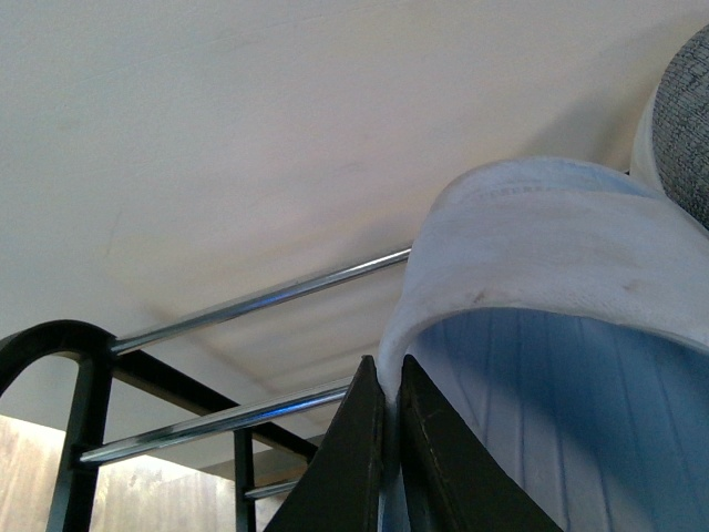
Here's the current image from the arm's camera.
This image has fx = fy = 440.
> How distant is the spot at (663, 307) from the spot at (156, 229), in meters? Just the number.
0.228
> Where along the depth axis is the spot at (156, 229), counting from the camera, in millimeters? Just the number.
238
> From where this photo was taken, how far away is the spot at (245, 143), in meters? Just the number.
0.205
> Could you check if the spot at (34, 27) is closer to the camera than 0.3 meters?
yes
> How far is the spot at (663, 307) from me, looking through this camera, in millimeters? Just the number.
83
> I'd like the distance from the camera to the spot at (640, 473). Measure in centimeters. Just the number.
12.6
